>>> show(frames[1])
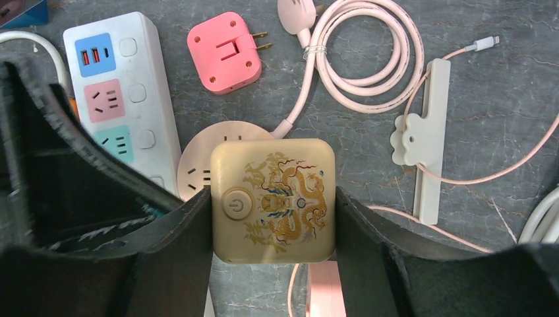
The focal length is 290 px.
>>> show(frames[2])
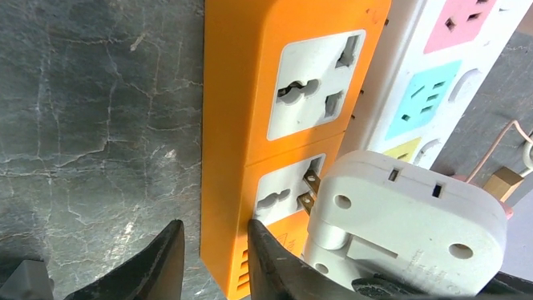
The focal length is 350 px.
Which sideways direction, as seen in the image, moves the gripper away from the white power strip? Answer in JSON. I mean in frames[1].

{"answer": "right"}

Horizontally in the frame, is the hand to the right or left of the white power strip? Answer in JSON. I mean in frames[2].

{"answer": "left"}

